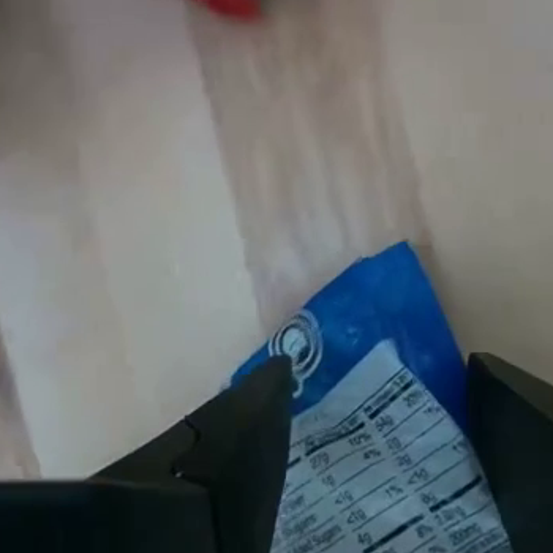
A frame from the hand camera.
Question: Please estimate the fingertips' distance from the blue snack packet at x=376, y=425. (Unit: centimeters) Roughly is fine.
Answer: roughly 1cm

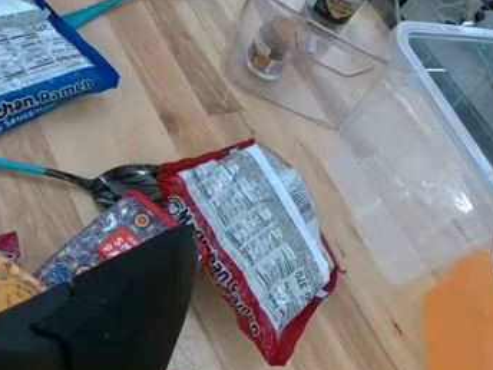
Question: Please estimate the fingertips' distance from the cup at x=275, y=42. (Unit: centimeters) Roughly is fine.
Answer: roughly 36cm

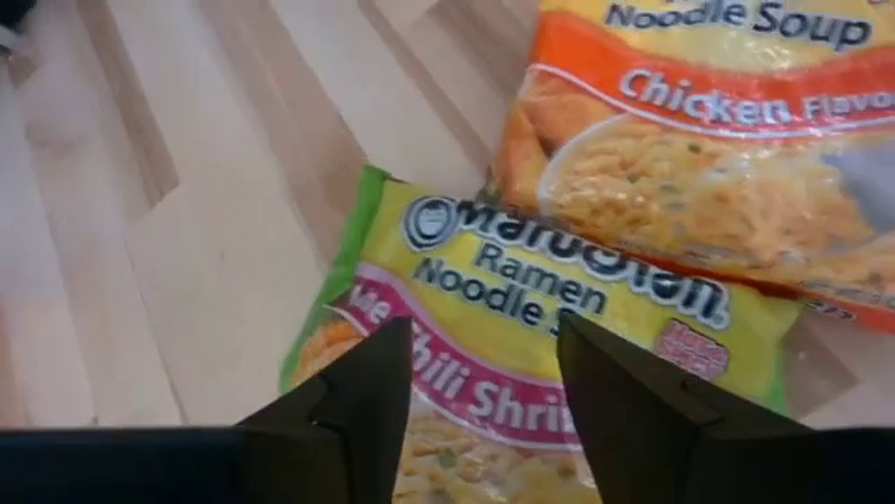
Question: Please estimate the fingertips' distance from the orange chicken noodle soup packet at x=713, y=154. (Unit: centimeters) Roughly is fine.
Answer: roughly 8cm

